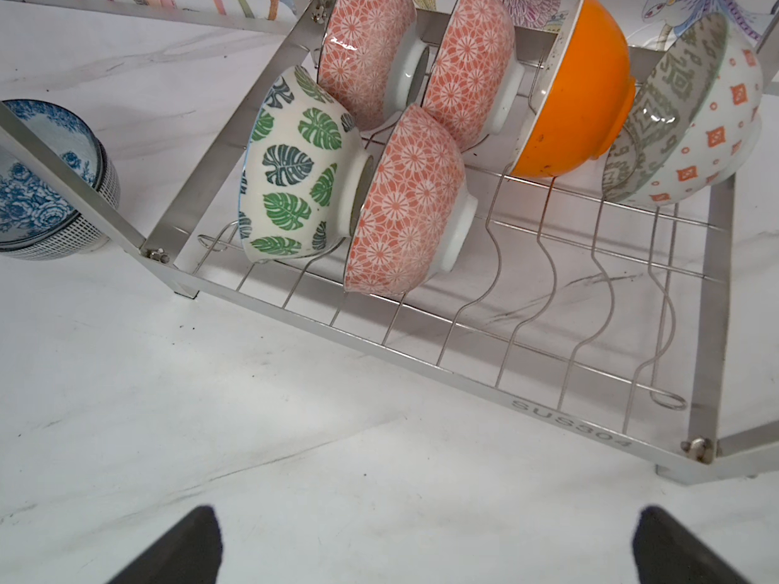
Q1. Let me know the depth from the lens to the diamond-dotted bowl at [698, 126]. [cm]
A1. 23.1 cm

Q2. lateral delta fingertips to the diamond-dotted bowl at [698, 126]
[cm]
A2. 14.8 cm right

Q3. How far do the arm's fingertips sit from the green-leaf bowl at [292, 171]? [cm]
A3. 19.2 cm

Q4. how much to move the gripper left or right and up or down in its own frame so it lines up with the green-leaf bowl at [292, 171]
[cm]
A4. 7.5 cm left, then 4.0 cm up

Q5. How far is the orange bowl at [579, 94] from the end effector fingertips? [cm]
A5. 24.2 cm

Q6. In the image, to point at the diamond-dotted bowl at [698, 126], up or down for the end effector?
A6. up

